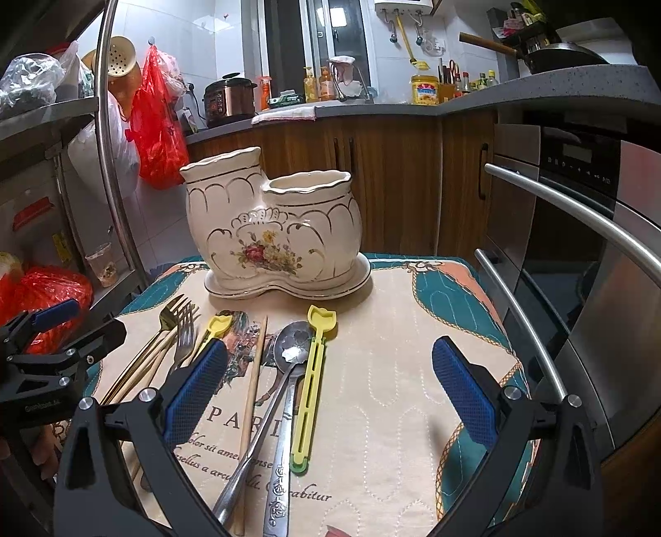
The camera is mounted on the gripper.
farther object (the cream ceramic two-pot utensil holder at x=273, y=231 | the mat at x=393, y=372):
cream ceramic two-pot utensil holder
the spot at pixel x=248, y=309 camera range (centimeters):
25.6
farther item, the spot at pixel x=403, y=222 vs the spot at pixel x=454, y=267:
spot at pixel x=403, y=222
